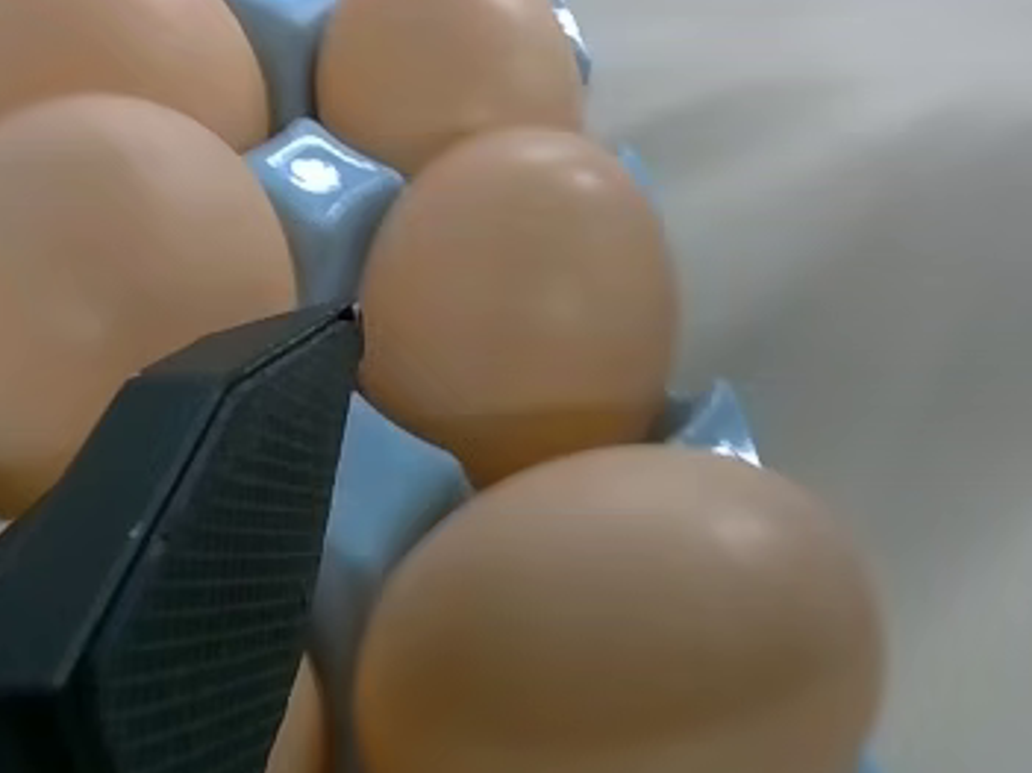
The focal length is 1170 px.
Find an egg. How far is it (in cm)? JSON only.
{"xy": [621, 668], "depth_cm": 9.5}
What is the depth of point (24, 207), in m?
0.124
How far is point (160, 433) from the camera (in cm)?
7.2
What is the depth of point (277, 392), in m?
0.083
